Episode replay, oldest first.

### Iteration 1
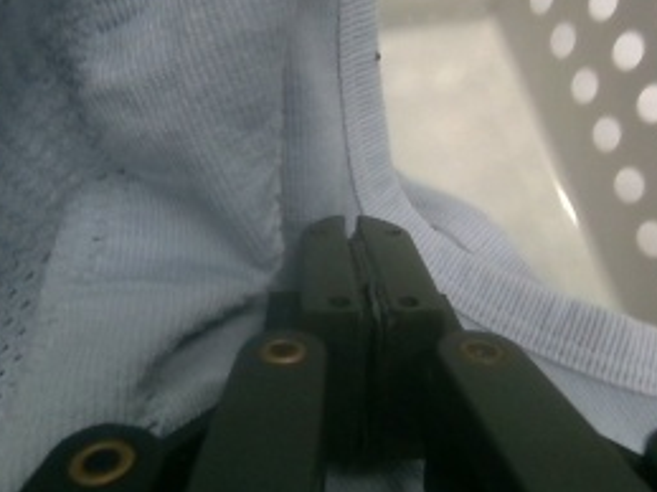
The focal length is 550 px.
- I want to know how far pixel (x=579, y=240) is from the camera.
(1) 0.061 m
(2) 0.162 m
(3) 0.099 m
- 2
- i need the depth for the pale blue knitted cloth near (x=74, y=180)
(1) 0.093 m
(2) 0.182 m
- 1
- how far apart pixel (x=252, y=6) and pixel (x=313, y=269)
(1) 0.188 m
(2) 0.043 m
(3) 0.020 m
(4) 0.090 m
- 2

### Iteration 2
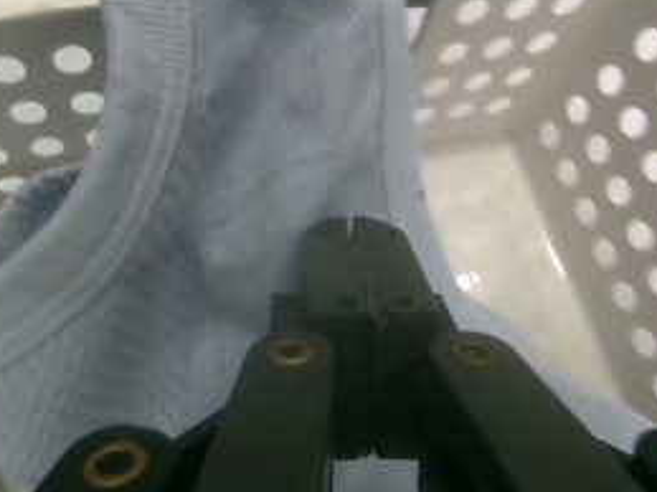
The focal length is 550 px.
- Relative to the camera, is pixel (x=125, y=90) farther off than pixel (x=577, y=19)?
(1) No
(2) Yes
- 1
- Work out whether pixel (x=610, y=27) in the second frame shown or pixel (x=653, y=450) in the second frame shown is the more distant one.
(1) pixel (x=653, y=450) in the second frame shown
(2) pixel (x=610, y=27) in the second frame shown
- 2

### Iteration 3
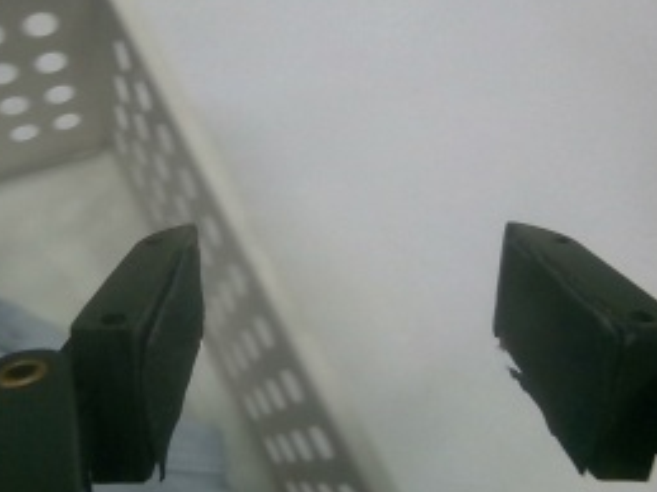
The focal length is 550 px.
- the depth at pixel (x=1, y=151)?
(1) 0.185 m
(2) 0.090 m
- 1
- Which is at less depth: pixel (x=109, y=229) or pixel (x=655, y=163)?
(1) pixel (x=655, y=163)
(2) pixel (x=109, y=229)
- 2
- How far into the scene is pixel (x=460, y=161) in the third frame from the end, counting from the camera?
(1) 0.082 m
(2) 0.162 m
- 2
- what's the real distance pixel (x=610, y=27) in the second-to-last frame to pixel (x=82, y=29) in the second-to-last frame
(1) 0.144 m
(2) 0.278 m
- 1
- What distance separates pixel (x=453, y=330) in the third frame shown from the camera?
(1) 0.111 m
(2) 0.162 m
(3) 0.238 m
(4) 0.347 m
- 3
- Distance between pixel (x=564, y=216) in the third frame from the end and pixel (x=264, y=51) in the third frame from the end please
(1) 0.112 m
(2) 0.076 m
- 1
